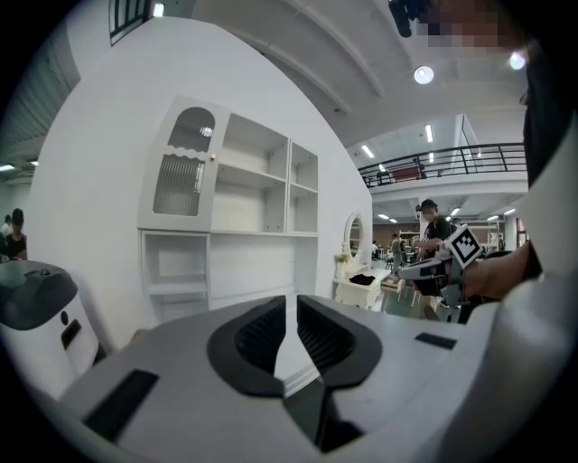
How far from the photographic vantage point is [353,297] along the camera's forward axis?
1.295 meters

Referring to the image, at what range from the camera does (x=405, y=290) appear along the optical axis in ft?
7.588

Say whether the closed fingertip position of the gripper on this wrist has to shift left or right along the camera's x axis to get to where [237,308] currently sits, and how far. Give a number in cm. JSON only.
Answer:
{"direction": "left", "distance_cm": 4.4}

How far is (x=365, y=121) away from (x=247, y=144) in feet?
16.511

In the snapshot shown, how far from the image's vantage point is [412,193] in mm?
3122

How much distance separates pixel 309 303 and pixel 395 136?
6.032 m

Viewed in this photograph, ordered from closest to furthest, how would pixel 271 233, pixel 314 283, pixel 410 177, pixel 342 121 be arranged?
pixel 271 233
pixel 314 283
pixel 410 177
pixel 342 121

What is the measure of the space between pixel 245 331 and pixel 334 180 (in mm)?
1684

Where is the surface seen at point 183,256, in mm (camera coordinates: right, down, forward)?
(-589, 146, 636)

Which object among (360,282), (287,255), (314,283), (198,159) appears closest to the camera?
(198,159)

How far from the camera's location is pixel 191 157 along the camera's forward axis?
0.455 m

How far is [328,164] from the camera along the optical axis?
1443 millimetres

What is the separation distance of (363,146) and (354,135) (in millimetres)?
675

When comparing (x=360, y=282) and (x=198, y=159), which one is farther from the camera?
(x=360, y=282)

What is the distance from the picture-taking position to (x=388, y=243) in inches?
241.56

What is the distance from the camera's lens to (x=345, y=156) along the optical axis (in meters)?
1.748

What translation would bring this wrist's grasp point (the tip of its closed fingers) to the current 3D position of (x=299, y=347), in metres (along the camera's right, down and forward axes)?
(0.034, 0.474, 0.387)

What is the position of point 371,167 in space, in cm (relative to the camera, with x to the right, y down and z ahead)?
(298.5, -228.8, 429.6)

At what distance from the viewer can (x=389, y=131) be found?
128.17 inches

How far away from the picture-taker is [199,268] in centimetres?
68.7

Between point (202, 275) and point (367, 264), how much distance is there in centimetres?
205.1

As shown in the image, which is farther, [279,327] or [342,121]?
[342,121]

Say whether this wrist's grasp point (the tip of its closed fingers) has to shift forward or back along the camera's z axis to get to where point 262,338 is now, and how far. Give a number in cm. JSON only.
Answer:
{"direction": "back", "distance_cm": 3.5}

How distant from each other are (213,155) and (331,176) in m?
1.303

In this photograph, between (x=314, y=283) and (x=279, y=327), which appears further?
(x=314, y=283)

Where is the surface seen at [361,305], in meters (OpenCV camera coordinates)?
(0.742, 0.779, 1.212)

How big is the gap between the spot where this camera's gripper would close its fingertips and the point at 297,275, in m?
1.042
